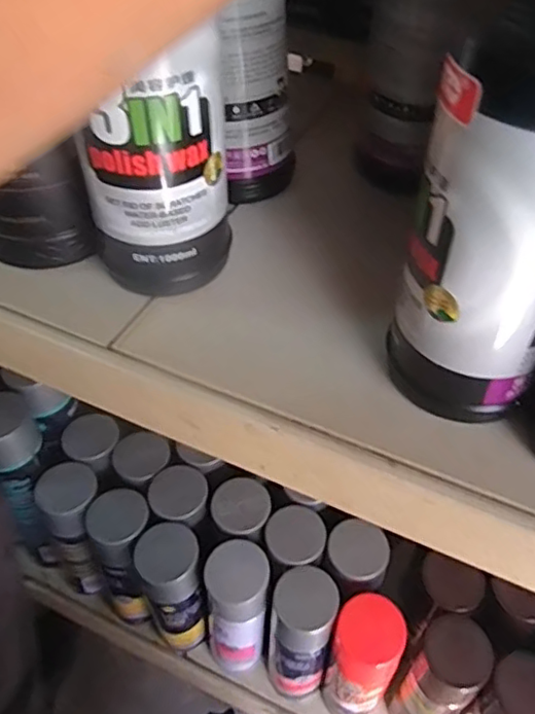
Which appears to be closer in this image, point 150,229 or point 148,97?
point 148,97

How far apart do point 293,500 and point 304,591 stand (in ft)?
0.31

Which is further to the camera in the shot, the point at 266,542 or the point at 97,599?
the point at 97,599

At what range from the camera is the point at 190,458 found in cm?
69.6

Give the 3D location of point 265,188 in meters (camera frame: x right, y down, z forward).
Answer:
(-0.001, -0.122, 0.428)

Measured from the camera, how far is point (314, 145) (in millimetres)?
492

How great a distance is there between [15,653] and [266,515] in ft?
0.96

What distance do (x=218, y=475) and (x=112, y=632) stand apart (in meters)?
0.25

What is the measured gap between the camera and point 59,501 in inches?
26.35

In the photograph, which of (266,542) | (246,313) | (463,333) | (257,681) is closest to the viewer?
(463,333)

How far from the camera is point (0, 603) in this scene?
0.63 meters

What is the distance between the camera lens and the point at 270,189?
16.91 inches

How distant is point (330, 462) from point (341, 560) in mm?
345

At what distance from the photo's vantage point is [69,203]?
14.19 inches

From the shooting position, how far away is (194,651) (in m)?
0.75

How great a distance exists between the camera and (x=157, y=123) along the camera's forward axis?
282mm

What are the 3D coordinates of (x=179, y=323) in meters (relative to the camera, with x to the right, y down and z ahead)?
(-0.051, -0.021, 0.360)

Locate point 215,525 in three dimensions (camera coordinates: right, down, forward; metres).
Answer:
(-0.053, 0.172, 0.658)

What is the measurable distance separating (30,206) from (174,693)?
2.406 feet

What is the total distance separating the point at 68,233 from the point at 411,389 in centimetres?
22.5

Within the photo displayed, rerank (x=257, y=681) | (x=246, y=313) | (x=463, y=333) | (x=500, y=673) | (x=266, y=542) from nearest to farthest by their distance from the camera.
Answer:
(x=463, y=333)
(x=246, y=313)
(x=500, y=673)
(x=266, y=542)
(x=257, y=681)

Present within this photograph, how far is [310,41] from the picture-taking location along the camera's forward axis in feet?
1.95
